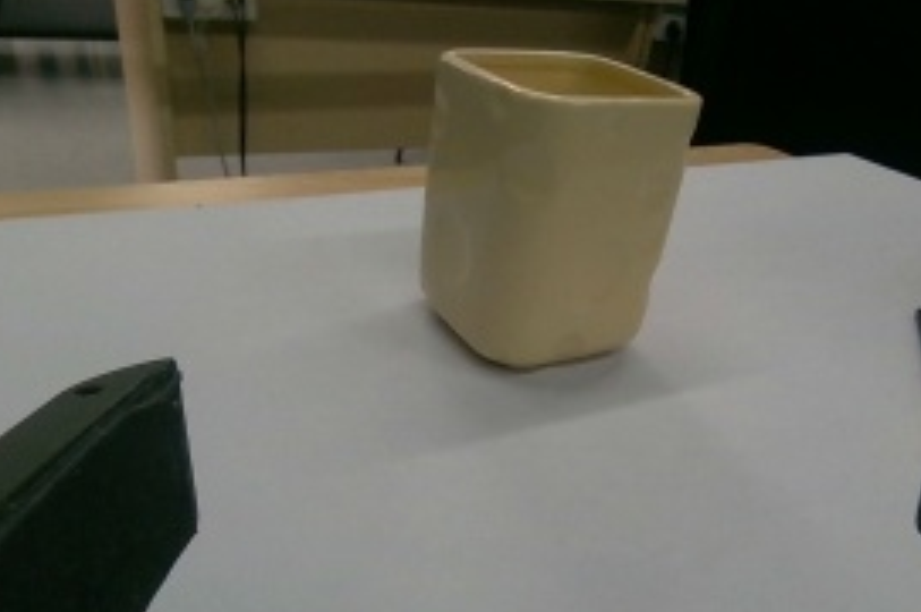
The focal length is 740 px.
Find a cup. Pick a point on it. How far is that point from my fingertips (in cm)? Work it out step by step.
Where the fingertips would meet: pixel (545, 390), depth ≈ 11.2 cm
Cup: pixel (552, 205), depth ≈ 26.2 cm
Forward = object depth - fingertip depth = 26.2 - 11.2 = 15.0 cm
Right of the fingertips ≈ 1.6 cm
Down from the fingertips ≈ -6.3 cm
Total distance = sqrt(forward^2 + right^2 + down^2) = sqrt(15.0^2 + 1.6^2 + (-6.3)^2) = 16.3 cm
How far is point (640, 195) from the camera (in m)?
0.277
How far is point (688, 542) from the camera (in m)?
0.238
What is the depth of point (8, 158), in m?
2.407
